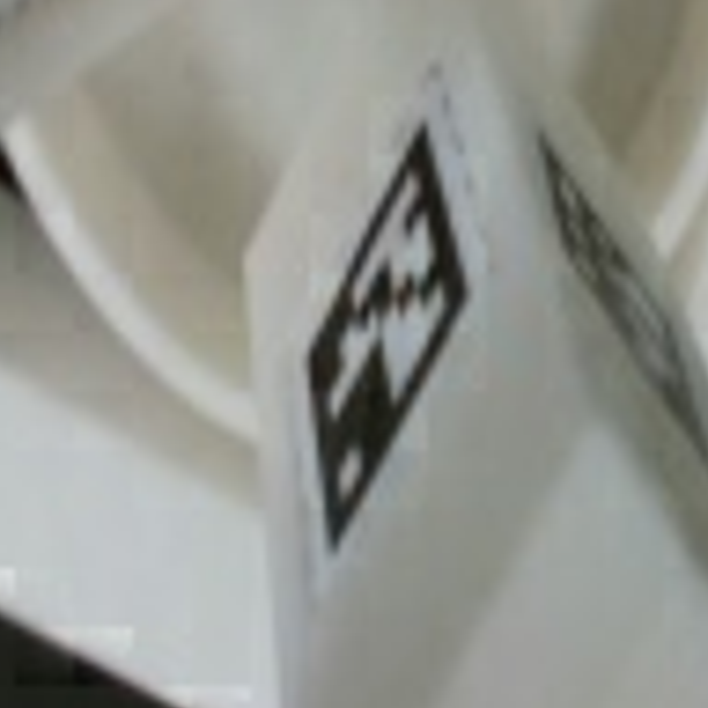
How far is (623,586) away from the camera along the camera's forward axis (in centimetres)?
8.6

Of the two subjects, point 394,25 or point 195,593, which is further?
point 195,593

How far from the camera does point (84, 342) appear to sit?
163 millimetres

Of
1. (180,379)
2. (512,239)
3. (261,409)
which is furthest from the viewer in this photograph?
(180,379)

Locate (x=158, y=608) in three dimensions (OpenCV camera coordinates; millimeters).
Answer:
(-26, 19, 160)

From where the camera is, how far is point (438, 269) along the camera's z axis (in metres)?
0.11

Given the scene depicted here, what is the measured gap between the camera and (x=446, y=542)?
0.09 meters

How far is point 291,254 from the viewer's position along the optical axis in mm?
136

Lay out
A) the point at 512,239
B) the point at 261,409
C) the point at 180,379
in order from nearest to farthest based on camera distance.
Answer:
the point at 512,239
the point at 261,409
the point at 180,379

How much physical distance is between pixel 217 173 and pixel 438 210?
6.1cm

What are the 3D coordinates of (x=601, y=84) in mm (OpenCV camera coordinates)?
(34, -21, 160)

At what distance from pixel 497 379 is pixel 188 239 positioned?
80mm

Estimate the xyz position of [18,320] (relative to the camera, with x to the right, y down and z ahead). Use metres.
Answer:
(-0.045, -0.002, 0.160)

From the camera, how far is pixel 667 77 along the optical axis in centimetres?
15.6

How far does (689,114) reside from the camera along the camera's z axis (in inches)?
5.67

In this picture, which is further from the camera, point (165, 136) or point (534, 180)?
point (165, 136)

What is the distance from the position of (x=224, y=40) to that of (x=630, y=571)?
0.09 meters

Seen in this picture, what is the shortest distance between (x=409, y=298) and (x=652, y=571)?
0.03 meters

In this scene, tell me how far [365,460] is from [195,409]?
59 mm

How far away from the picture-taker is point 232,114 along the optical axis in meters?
0.16

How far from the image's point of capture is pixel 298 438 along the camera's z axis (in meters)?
0.12

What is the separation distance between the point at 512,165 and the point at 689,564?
2.7 centimetres

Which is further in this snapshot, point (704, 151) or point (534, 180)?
point (704, 151)
